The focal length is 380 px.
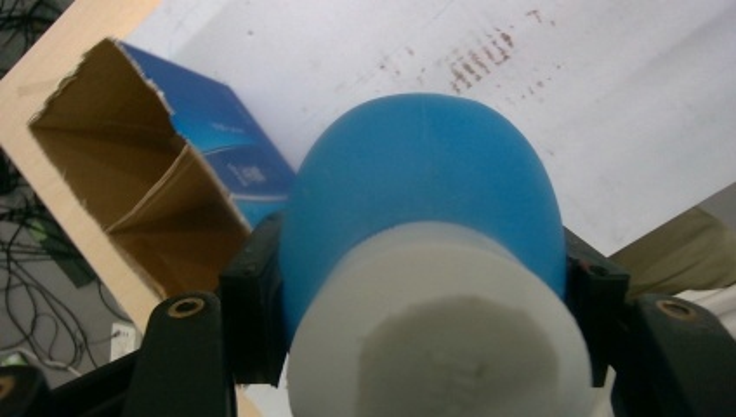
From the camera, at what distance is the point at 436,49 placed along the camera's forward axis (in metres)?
0.382

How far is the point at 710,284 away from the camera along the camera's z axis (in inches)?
17.41

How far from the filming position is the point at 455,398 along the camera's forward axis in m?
0.055

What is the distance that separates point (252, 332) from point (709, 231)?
22.55 inches

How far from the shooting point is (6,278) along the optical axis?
4.408 feet

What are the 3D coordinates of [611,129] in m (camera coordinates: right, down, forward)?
(0.240, -0.079, 0.369)

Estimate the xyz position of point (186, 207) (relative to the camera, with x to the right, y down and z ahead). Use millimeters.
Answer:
(-170, -1, 351)

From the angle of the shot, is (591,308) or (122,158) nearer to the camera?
(591,308)

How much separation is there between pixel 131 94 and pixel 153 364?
0.351 meters

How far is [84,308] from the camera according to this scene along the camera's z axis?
1.310 meters

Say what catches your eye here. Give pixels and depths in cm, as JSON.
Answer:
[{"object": "white cap", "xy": [440, 334], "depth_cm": 5.4}]

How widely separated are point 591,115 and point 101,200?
0.445 m

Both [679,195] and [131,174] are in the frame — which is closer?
[131,174]

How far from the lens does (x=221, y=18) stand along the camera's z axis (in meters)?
0.412

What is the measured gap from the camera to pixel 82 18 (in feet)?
1.442

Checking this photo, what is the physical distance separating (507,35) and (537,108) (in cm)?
7.8

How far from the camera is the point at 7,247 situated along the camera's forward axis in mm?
1317

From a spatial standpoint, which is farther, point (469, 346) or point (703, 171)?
point (703, 171)
